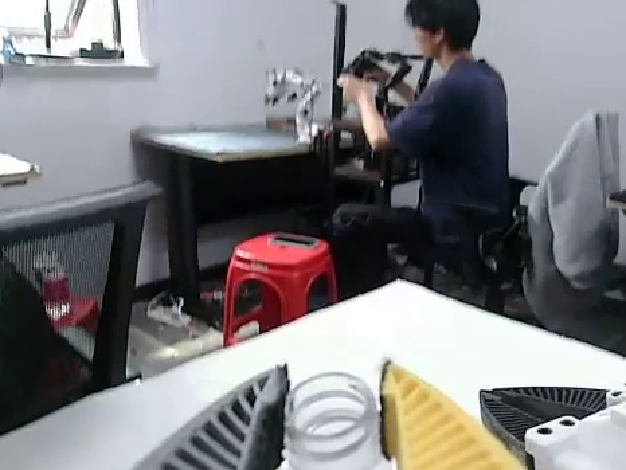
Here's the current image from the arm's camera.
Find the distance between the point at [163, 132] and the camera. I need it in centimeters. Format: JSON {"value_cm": 228.1}
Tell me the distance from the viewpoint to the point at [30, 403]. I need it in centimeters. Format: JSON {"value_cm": 62.4}
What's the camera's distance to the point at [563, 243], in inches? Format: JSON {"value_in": 63.0}
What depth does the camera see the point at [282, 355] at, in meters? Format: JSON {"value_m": 0.620}
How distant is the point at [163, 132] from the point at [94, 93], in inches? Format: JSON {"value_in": 10.2}
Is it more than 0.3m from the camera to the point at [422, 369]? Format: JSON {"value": true}
